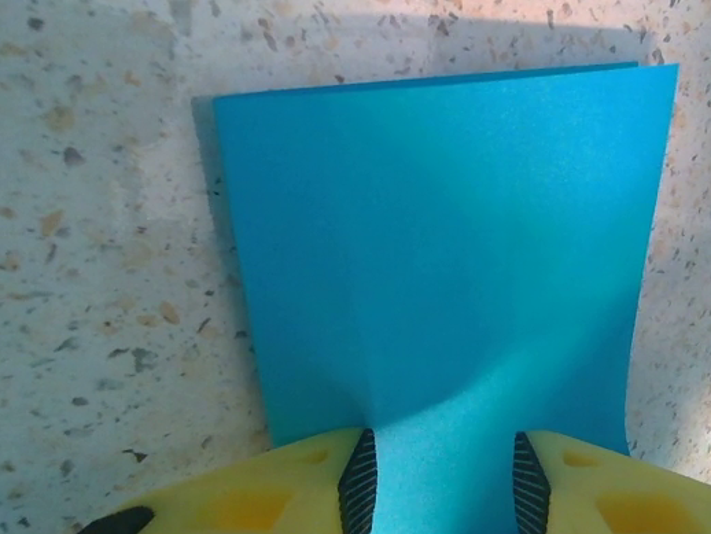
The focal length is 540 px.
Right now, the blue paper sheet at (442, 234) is 1.5 inches from the gripper tips.
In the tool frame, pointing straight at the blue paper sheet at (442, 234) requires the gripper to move up.
